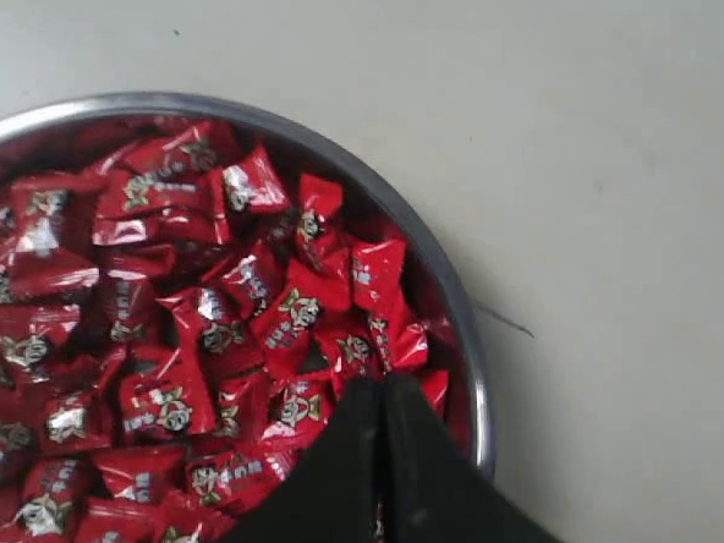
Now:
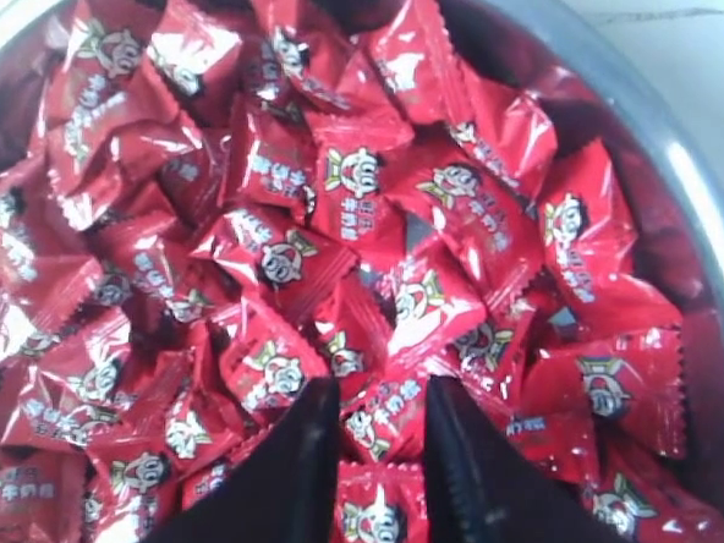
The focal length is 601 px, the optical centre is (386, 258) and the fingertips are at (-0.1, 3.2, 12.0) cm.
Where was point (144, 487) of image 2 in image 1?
[10, 447]
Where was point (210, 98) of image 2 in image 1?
[242, 218]
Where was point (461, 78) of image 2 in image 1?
[394, 297]
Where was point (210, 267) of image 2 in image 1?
[162, 314]
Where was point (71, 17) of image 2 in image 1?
[192, 125]
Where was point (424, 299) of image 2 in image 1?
[305, 411]
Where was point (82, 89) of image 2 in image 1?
[165, 165]
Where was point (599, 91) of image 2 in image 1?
[462, 345]
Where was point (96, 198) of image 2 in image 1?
[124, 231]
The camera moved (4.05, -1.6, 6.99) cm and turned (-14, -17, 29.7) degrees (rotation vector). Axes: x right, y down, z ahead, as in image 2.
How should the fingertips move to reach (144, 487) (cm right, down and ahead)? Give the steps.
Match in image 1: (10, 447)
Lens distortion: small
Without the rotation = (10, 447) rotated by (14, 17, -29.7) degrees = (315, 381)
Disparity in x = 315 - 144 = 171 px
Pixels from centre = 315 - 386 = -71 px
Depth = (focal length * move right - pixels from centre * move ahead) / disparity = (601 * 4.05 - (-71) * 6.99) / 171 = (2434.05 - (-496.29)) / 171 = 2930.34 / 171 = 17.1 cm
Right of the camera = (x - centre x) * depth / focal length = (144 - 386) * 17.1 / 601 = -6.9 cm
Down from the camera = (y - centre y) * depth / focal length = (487 - 258) * 17.1 / 601 = 6.5 cm
Offset = (right, down, depth) - fingertips = (-6.9, 6.5, 17.1) - (-0.1, 3.2, 12.0) = (-6.8, 3.3, 5.1) cm
Between the fingers? no
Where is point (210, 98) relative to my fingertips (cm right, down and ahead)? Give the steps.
Match in image 1: (242, 218)
Lens distortion: small
Without the rotation = (242, 218) rotated by (14, 17, -29.7) degrees = (376, 107)
Disparity in x = 376 - 210 = 166 px
Pixels from centre = 376 - 386 = -10 px
Depth = (focal length * move right - pixels from centre * move ahead) / disparity = (601 * 4.05 - (-10) * 6.99) / 166 = (2434.05 - (-69.9)) / 166 = 2503.95 / 166 = 15.1 cm
Right of the camera = (x - centre x) * depth / focal length = (210 - 386) * 15.1 / 601 = -4.4 cm
Down from the camera = (y - centre y) * depth / focal length = (98 - 258) * 15.1 / 601 = -4.0 cm
Offset = (right, down, depth) - fingertips = (-4.4, -4.0, 15.1) - (-0.1, 3.2, 12.0) = (-4.3, -7.2, 3.1) cm
Between the fingers? no
